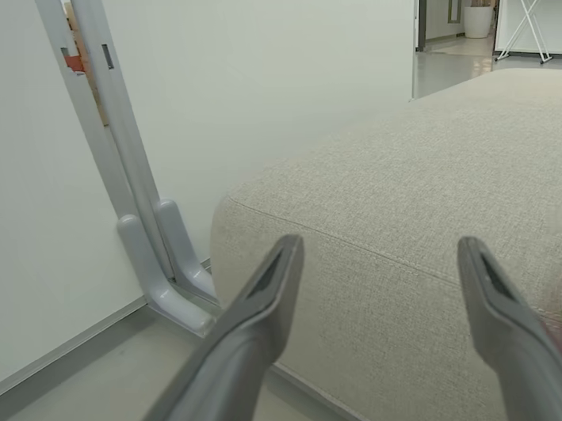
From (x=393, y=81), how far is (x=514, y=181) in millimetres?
926

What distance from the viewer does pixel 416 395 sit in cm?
34.0

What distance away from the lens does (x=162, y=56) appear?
0.703m

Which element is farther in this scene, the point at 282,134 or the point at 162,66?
the point at 282,134

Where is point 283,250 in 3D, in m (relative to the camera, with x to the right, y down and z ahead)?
(0.001, 0.010, 0.103)

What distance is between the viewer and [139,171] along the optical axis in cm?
72.1

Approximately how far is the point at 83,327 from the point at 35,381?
134mm

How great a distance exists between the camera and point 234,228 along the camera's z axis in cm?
50.6

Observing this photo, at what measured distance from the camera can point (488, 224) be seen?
0.331m

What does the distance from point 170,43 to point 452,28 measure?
481.1 centimetres

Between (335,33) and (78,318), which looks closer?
(78,318)

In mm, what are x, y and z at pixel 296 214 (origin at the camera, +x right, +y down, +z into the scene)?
(19, 5, 442)

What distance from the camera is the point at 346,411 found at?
44.7 cm

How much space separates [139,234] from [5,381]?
28.4cm

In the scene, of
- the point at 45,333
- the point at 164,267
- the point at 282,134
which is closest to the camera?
the point at 45,333

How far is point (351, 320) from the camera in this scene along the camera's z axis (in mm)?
374

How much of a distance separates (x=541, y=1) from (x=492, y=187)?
382.0cm

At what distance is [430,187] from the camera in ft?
1.317

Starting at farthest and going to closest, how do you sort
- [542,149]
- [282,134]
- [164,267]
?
[282,134] > [164,267] > [542,149]

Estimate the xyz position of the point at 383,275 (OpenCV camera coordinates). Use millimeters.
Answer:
(94, 61, 350)

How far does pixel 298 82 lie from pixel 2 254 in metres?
0.635

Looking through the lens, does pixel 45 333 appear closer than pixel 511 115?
No

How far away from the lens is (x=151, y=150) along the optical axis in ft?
2.381
